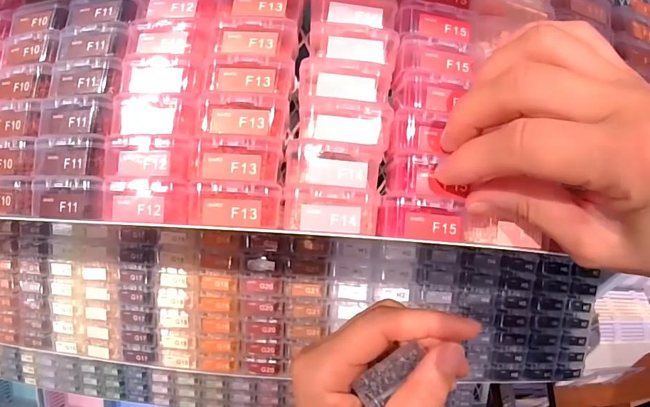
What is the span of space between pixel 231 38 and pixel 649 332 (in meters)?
0.692

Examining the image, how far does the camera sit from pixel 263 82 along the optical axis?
0.643 feet

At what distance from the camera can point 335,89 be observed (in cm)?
19.7

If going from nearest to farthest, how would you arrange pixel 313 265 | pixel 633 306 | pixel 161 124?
pixel 161 124 < pixel 313 265 < pixel 633 306

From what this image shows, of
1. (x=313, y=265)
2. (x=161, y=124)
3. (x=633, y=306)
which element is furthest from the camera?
(x=633, y=306)

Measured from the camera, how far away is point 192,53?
0.644ft

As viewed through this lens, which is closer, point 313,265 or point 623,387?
point 313,265

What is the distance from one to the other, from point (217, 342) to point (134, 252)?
12.2 centimetres

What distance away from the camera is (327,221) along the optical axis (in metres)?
0.191

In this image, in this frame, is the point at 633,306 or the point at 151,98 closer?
the point at 151,98

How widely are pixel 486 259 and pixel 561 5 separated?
27.6cm

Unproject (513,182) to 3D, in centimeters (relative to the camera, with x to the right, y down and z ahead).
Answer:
(7.9, -1.1, 17.3)

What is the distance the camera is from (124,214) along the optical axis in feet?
0.611

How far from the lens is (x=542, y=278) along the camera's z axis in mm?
423

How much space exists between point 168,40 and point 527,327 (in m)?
0.426

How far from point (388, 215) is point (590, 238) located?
0.091 m

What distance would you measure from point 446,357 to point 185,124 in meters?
0.162

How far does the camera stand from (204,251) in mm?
408

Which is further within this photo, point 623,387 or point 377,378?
point 623,387

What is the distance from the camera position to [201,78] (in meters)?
0.196

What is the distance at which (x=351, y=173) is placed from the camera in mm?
194

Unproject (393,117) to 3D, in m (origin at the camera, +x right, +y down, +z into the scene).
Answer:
(0.032, -0.041, 0.204)

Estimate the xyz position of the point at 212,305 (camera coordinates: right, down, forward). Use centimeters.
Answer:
(-10.9, 9.5, 40.4)
